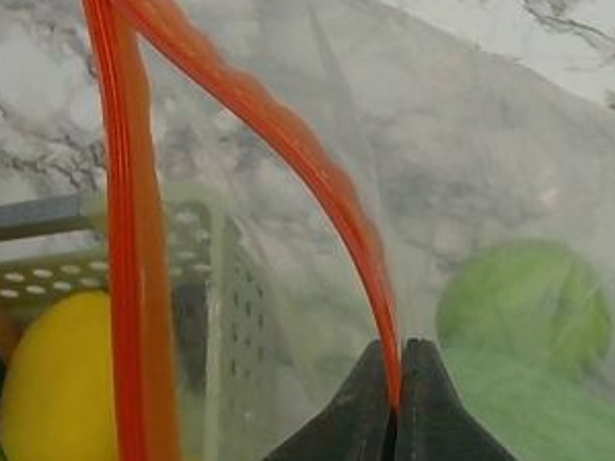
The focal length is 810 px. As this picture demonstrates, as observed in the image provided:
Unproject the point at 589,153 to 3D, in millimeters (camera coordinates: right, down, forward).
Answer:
(137, -38, 379)

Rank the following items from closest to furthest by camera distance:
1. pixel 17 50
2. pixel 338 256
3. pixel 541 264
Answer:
pixel 541 264
pixel 338 256
pixel 17 50

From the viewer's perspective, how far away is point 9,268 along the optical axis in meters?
0.399

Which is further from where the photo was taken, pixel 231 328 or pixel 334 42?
pixel 334 42

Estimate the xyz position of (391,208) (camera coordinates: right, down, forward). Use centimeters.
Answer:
(4.3, -1.1, 40.1)

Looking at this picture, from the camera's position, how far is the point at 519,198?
0.381m

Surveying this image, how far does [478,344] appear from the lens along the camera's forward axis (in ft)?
1.115

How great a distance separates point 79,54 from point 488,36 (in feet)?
0.811

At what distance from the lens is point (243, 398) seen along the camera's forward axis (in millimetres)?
333

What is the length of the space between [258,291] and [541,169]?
0.484ft

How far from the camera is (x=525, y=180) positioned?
1.261ft

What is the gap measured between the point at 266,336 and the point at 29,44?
265 millimetres

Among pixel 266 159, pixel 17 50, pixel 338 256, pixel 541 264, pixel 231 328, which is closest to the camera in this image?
pixel 231 328

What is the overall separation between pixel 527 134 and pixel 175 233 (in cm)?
17.5

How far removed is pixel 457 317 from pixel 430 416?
0.252m

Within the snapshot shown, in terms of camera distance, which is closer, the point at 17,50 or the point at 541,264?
the point at 541,264

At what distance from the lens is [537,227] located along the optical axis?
14.67 inches

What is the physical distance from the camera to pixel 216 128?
0.455 meters

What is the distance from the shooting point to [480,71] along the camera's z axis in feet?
1.368

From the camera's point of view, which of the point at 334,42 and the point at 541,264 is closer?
the point at 541,264

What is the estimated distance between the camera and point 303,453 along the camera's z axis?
9.3 centimetres

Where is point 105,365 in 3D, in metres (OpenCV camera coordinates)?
(-0.084, 0.057, 0.358)

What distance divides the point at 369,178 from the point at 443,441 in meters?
0.324
